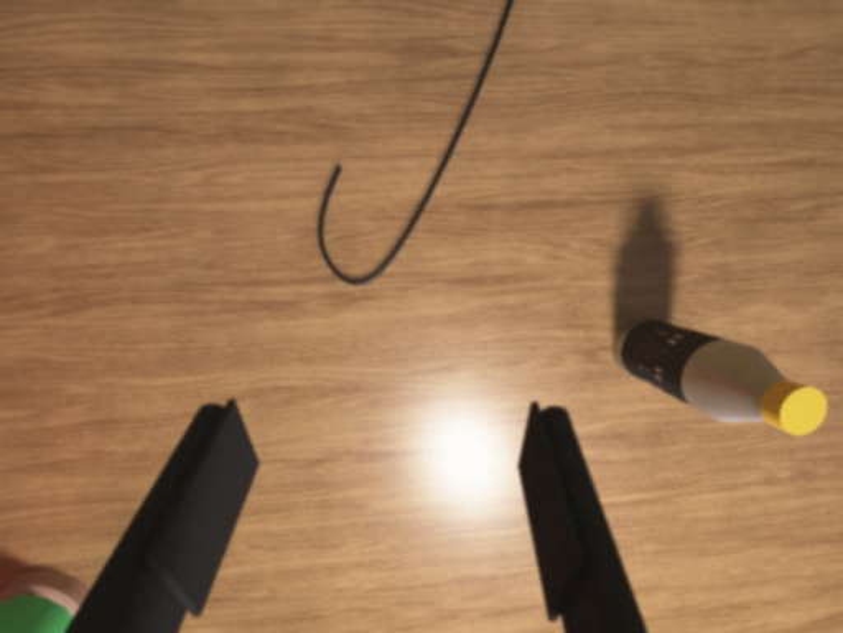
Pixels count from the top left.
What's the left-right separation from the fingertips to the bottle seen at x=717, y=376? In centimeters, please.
From here, 20.8 cm right.
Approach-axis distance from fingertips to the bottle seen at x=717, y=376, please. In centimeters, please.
Close to 14.3 cm.
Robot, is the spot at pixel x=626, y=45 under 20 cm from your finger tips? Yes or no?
No
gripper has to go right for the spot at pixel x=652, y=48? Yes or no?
Yes
